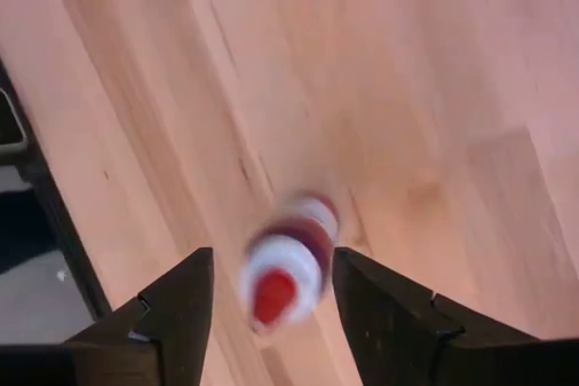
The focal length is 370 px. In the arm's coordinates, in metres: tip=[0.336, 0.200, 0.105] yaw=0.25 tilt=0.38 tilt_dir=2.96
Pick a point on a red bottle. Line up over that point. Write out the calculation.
Red bottle: at (286, 269)
Going straight down, the gripper lands at: (295, 248)
Offset right in the image: about -0.002 m
Offset up in the image: about -0.007 m
Image right, in the arm's axes = (cos(yaw), sin(yaw)) = (cos(0.25), sin(0.25)) = (0.969, 0.247)
Image up, in the arm's axes = (-sin(yaw), cos(yaw)) = (-0.247, 0.969)
Move = offset right * image right + offset up * image up = -0.002 * (0.969, 0.247) + (-0.007) * (-0.247, 0.969) = (0.000, -0.007) m
Goal = tip + move = (0.336, 0.200) + (0.000, -0.007) = (0.336, 0.193) m
Distance to move = sqrt(0.000^2 + (-0.007)^2) = 0.007 m
Lined up already (within 0.02 m)? 0.007 < 0.02, so yes
